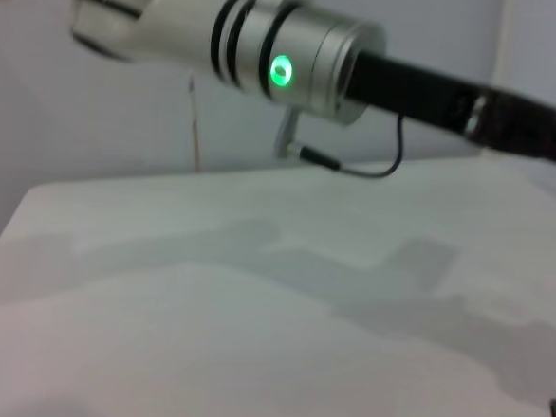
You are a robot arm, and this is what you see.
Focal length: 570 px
- which one closer to camera, the point at (329, 308) or the point at (183, 124)?
[a] the point at (329, 308)
[b] the point at (183, 124)
- a
- Please estimate how far the point at (21, 195) lies from the point at (431, 362).
[a] 113.6 cm
[b] 76.0 cm
[c] 50.8 cm
- c
- What's the distance from my viewpoint to the point at (21, 195)?
[a] 47.8 cm
[b] 67.3 cm
[c] 133.6 cm
[d] 94.8 cm
- b
- Does the point at (530, 246) lie beyond 80 cm of the camera?
[a] No
[b] Yes
- a
- Along the viewing direction, how far away is the point at (231, 399)?
[a] 16.1 cm
[b] 74.4 cm
[c] 34.6 cm
- c
- Verify: the point at (91, 174) has smaller depth from the camera than the point at (431, 362).
[a] No
[b] Yes
- a
